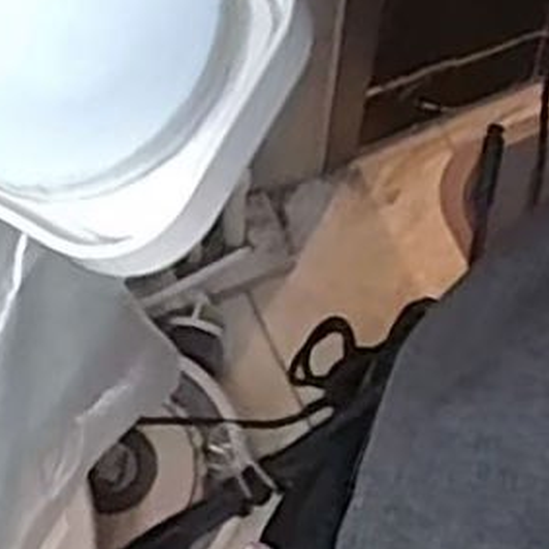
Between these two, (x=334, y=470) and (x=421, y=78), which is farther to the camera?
(x=421, y=78)

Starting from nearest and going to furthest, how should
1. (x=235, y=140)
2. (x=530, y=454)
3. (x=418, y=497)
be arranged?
(x=235, y=140), (x=530, y=454), (x=418, y=497)

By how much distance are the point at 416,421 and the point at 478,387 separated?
0.093ft

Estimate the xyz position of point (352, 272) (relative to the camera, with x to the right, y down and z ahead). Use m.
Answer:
(0.091, -0.003, 1.416)

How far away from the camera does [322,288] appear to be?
4.610ft

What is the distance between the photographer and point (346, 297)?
4.624ft

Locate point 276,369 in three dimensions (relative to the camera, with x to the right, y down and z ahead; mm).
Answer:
(2, 108, 1380)

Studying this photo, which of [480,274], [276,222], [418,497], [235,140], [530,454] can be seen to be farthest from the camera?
[276,222]

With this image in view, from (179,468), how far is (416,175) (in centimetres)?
49.1

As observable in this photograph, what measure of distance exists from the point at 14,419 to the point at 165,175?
0.119 metres

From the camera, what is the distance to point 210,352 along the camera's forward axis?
1.287 metres

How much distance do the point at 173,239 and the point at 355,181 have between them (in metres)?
1.238

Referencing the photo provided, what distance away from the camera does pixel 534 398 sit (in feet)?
0.992

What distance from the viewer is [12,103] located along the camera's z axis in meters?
0.203

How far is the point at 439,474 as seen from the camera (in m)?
0.327

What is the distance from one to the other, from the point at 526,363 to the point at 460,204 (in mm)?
1143

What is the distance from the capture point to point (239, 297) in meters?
1.378

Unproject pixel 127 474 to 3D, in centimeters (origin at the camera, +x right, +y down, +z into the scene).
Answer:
(-13.8, 18.7, 113.2)

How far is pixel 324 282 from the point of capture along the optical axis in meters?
1.408

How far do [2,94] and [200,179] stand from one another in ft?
0.123

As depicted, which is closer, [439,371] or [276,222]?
[439,371]

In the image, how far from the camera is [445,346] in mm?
356
